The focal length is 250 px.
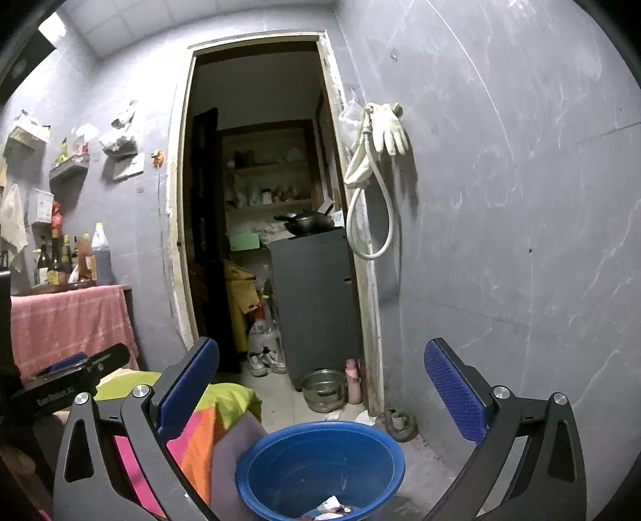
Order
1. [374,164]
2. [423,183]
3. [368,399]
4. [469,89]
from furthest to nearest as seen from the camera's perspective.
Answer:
[368,399]
[374,164]
[423,183]
[469,89]

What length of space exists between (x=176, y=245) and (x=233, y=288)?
3.159 feet

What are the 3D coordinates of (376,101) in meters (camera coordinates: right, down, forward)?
(0.231, -0.655, 0.792)

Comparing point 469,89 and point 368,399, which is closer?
point 469,89

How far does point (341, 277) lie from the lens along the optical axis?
1.300 metres

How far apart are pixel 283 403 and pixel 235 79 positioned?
2.096 metres

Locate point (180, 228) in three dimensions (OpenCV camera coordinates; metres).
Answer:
(-0.542, -0.152, 0.858)

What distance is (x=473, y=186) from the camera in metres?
0.442

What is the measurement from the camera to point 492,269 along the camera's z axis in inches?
16.72

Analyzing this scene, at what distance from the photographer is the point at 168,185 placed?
81.3 cm

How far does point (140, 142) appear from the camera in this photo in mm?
771

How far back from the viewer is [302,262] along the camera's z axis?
125.9 cm

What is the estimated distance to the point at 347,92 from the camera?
2.910 ft

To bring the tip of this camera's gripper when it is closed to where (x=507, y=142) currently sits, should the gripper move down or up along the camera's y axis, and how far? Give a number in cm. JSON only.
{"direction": "up", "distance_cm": 26.7}

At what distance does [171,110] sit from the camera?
0.795 m

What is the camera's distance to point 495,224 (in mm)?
397

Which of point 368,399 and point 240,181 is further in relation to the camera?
point 240,181

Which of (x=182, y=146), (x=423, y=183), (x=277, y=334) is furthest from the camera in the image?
(x=277, y=334)

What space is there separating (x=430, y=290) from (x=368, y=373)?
0.485 metres

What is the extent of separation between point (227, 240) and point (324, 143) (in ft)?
3.828

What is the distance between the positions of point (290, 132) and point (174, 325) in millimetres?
2053

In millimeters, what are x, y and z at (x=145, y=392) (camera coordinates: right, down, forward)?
(-60, 43, 62)

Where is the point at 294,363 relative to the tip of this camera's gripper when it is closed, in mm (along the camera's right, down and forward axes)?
(-130, 479, 1122)

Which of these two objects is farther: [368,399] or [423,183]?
[368,399]

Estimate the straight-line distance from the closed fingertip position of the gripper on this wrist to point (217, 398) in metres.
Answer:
0.332

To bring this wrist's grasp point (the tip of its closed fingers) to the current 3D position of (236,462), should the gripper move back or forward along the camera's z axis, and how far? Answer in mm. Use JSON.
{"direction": "forward", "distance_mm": 157}

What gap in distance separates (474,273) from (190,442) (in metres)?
0.631
